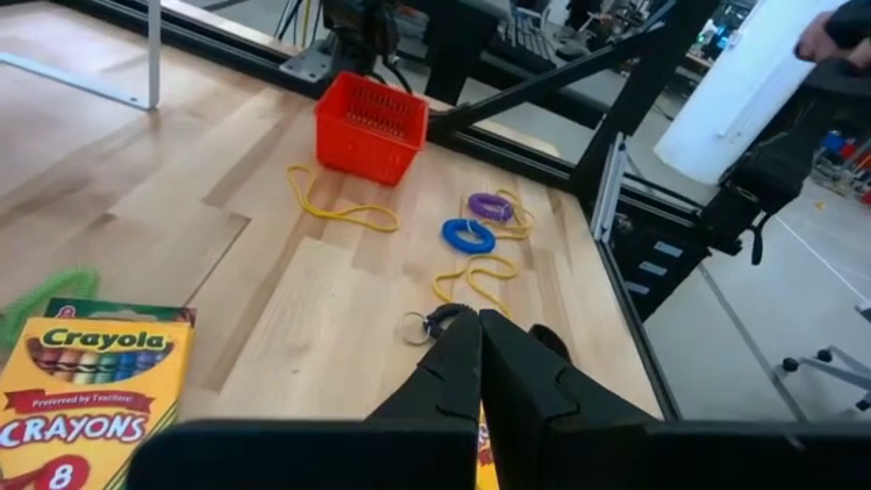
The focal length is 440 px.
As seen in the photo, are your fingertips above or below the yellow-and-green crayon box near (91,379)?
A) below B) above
B
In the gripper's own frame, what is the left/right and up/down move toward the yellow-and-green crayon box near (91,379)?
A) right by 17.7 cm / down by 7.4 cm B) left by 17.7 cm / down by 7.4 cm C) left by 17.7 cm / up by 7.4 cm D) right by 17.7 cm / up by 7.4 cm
B
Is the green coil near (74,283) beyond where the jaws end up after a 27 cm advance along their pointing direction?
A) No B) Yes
A
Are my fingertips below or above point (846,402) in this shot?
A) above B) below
A
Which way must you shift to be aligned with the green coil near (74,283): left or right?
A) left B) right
A
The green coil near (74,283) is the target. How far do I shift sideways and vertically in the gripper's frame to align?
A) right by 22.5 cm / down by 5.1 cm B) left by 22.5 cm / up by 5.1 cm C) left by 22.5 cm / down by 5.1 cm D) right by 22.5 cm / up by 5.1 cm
C
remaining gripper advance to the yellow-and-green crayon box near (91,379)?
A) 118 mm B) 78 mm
B
